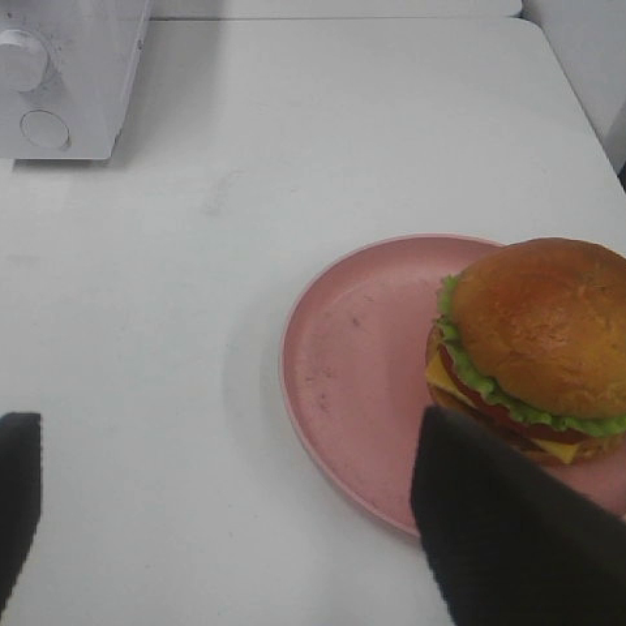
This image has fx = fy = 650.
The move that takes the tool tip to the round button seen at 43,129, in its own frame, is 13.2 cm to the left, 0.8 cm up and 40.9 cm forward.
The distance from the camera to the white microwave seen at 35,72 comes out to 44.2 cm.
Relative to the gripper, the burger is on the right.
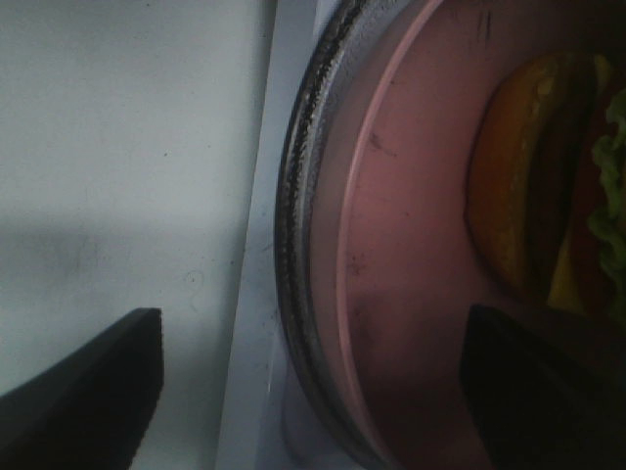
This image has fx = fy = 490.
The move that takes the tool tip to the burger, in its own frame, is 8.8 cm to the right, 1.0 cm up and 6.9 cm forward.
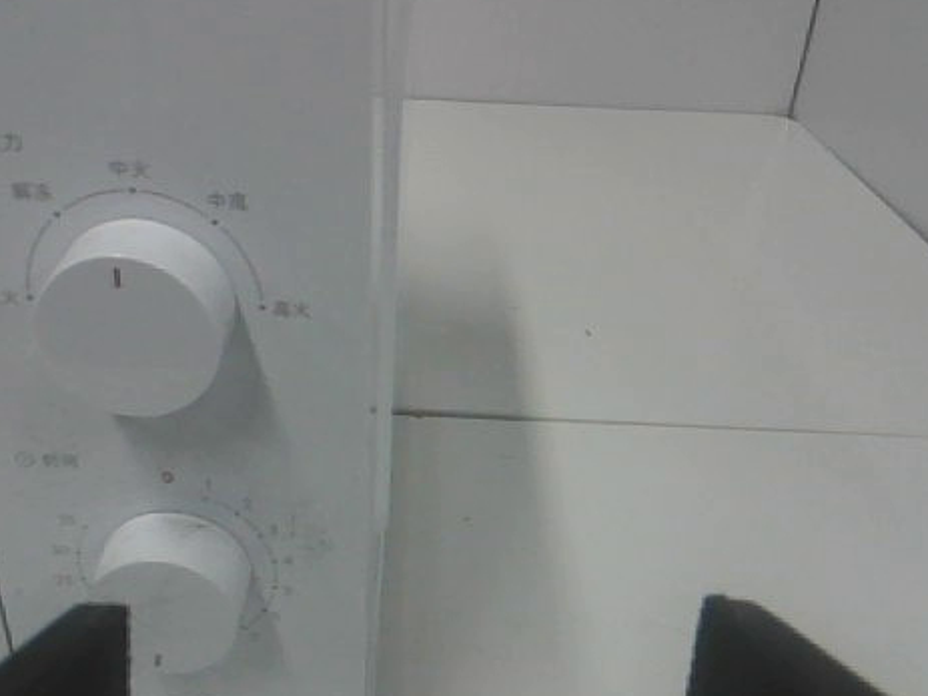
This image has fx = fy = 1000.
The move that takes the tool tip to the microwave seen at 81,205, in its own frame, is 6.3 cm to the left, 3.9 cm up and 10.2 cm forward.
